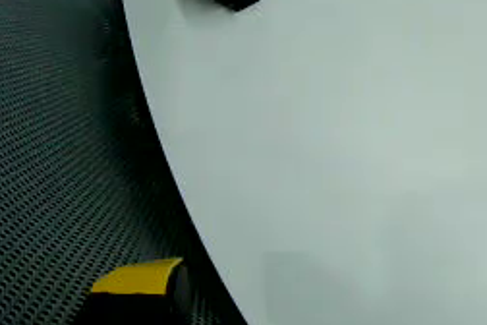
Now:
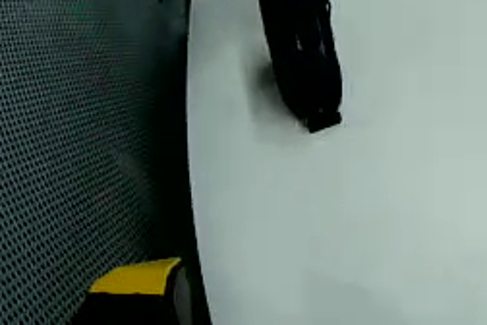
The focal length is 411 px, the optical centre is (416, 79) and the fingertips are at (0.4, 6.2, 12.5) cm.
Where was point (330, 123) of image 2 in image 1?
[252, 1]
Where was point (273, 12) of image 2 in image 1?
out of view
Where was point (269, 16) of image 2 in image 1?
out of view
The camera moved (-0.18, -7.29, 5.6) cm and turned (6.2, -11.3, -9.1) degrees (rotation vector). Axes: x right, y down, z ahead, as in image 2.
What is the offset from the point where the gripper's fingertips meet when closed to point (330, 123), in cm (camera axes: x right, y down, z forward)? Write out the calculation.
In image 1: (252, 1)
Lens distortion: too large to triangulate
Depth by eye ≈ 28.0 cm
Right of the camera ≈ -6.0 cm
Down from the camera ≈ 3.1 cm
From the fingertips = (right, down, depth) − fingertips = (-6.0, 3.1, 28.0) − (0.4, 6.2, 12.5) = (-6.4, -3.1, 15.5) cm
Would the fingertips close on that exact spot? no
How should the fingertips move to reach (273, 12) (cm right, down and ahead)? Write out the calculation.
In image 1: out of view, so can't triangulate
Depth by eye ≈ 27.1 cm
Right of the camera ≈ -9.9 cm
Down from the camera ≈ -4.6 cm
From the fingertips = (right, down, depth) − fingertips = (-9.9, -4.6, 27.1) − (0.4, 6.2, 12.5) = (-10.3, -10.8, 14.6) cm
Would the fingertips close on that exact spot? no
